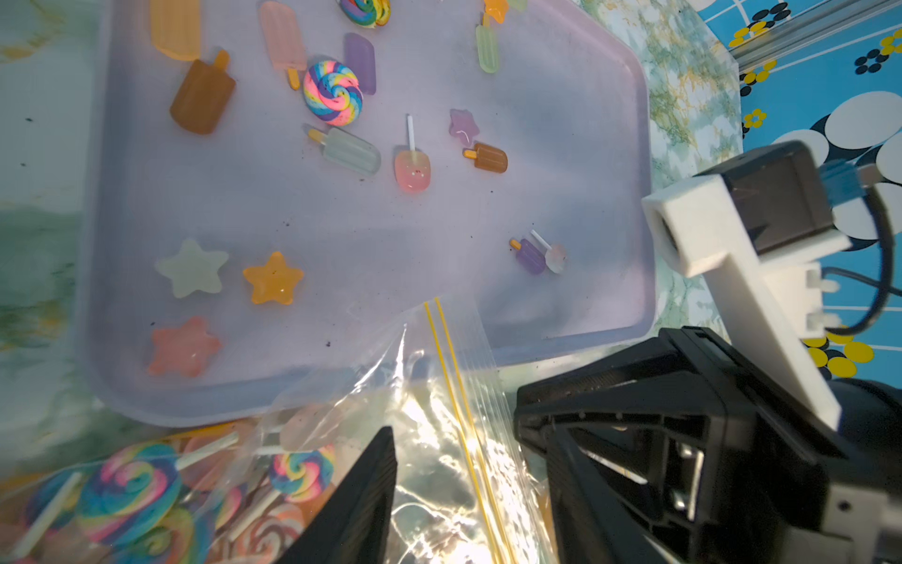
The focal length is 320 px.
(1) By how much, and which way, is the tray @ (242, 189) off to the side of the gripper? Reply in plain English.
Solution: The left-right offset of the tray with respect to the end effector is 0.099 metres to the left.
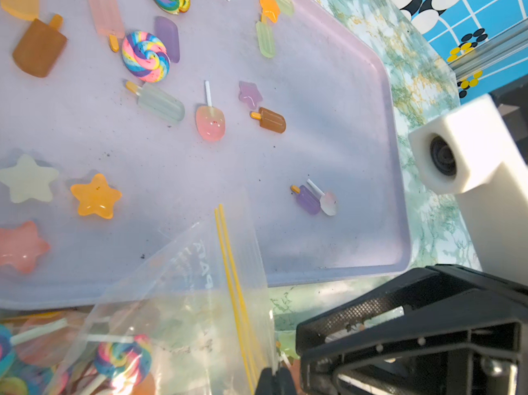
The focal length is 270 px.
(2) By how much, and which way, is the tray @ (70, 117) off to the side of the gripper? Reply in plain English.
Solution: The left-right offset of the tray with respect to the end effector is 0.107 metres to the left.
